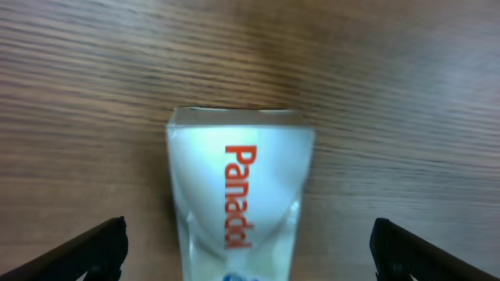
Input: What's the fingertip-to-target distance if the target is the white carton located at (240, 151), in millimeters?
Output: About 32mm.
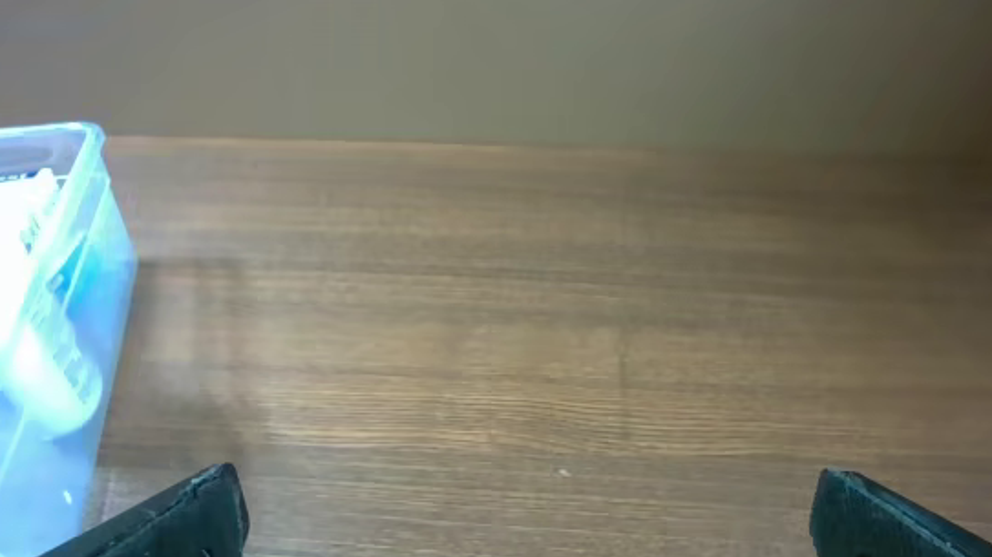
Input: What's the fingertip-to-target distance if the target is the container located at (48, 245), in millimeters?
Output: About 286mm.
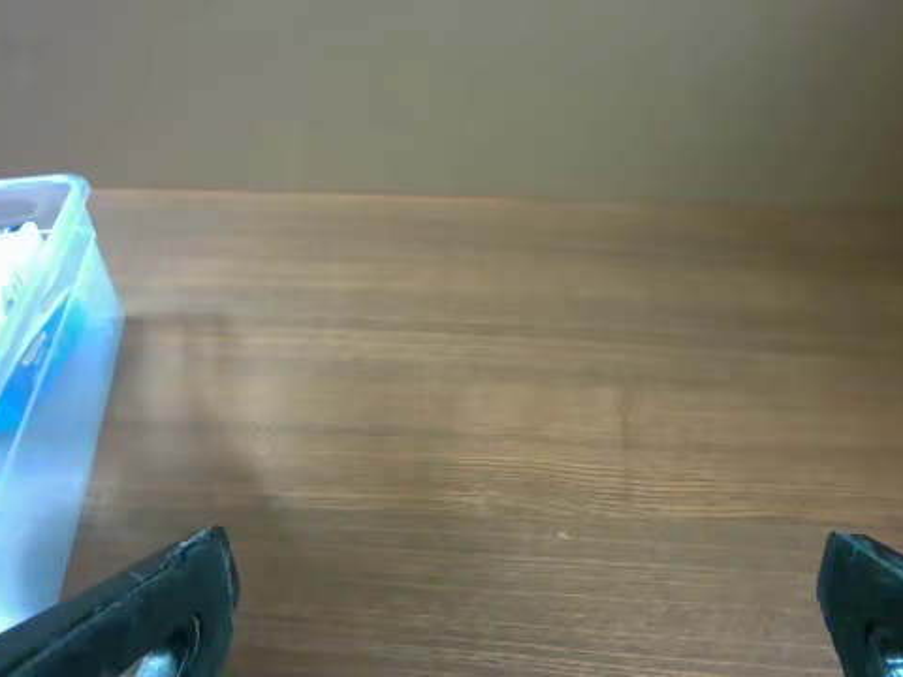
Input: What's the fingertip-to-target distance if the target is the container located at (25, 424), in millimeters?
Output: About 267mm.
